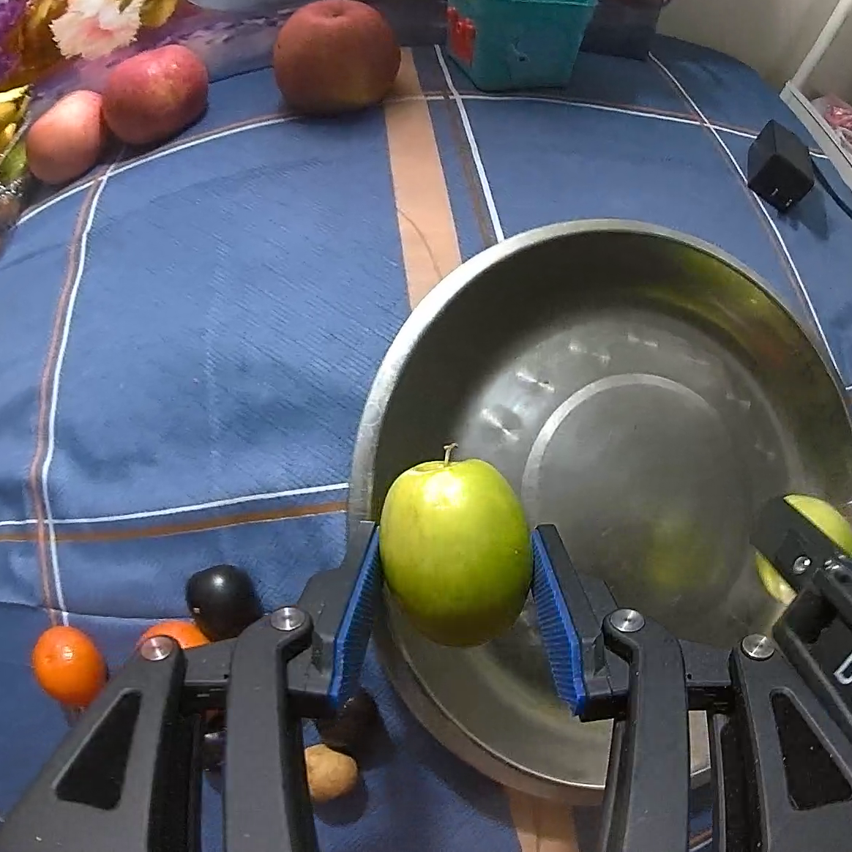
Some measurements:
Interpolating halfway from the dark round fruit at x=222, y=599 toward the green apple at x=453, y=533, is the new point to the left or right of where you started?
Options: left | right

right

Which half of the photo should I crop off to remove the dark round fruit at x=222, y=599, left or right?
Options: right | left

left

